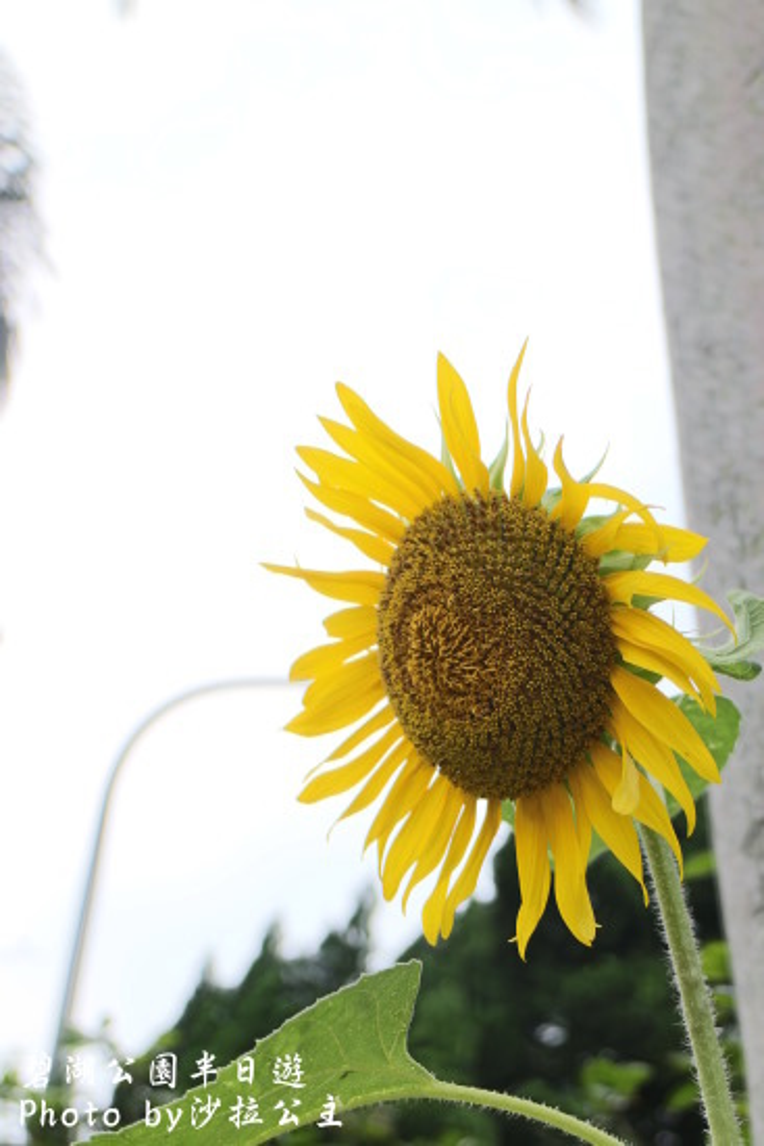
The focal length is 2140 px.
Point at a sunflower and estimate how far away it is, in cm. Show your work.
Position in the image: (494, 661)
Edges: (440, 357), (581, 940)
Size in the image = √((581 - 440)² + (940 - 357)²) = 600 px
Real size ≈ 19.7 cm
Depth = focal length · real size / size in the image = 2140 · 19.7 / 600 = 70.3 cm
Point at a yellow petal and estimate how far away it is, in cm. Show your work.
Position in the image: (531, 865)
Edges: (523, 957), (531, 796)
Size in the image = √((531 - 523)² + (957 - 796)²) = 161 px
Real size ≈ 5.3 cm
Depth = focal length · real size / size in the image = 2140 · 5.3 / 161 = 70.4 cm
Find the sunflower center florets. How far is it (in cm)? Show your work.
Position in the image: (496, 644)
Edges: (471, 496), (521, 794)
Size in the image = √((521 - 471)² + (794 - 496)²) = 302 px
Real size ≈ 9.8 cm
Depth = focal length · real size / size in the image = 2140 · 9.8 / 302 = 69.4 cm
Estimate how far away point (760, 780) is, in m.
0.952
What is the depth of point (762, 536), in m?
0.992
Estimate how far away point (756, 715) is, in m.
0.939
